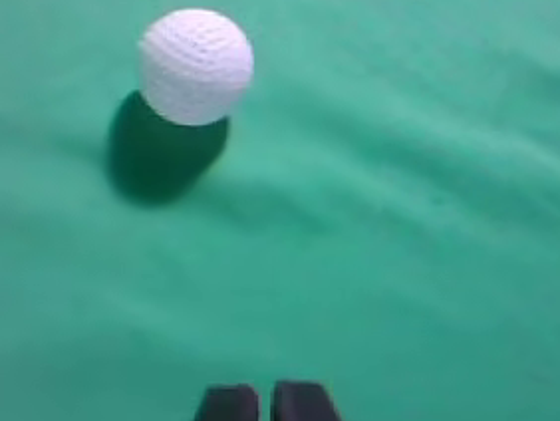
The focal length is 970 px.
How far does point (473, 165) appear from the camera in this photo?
1.153 ft

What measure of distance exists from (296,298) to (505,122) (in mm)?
106

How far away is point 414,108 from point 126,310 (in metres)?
0.13

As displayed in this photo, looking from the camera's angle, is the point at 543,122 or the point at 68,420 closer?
the point at 68,420

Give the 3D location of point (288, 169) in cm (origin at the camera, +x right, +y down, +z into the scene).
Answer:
(0.3, -1.4, 34.1)

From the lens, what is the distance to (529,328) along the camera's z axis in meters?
0.33

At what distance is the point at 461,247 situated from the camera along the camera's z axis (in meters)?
0.34

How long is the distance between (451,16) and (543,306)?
11.8cm

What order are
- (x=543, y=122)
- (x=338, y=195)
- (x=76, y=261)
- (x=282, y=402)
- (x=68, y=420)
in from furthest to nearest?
(x=543, y=122)
(x=338, y=195)
(x=76, y=261)
(x=68, y=420)
(x=282, y=402)

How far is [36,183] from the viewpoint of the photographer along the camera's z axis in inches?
12.87

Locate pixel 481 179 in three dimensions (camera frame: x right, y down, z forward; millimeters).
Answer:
(72, -11, 350)

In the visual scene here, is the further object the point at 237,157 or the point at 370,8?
the point at 370,8

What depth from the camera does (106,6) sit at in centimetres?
36.0

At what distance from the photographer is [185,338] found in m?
0.31

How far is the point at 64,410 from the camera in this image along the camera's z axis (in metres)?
0.30

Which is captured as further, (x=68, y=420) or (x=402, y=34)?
(x=402, y=34)

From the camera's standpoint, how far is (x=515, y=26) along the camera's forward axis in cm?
38.0

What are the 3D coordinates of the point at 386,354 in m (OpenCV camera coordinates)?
(0.034, 0.047, 0.319)

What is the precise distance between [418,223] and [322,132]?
0.05m

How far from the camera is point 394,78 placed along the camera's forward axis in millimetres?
363

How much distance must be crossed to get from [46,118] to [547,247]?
18.0 centimetres

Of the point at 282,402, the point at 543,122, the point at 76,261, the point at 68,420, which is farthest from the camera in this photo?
the point at 543,122

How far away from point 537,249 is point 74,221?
0.521 feet
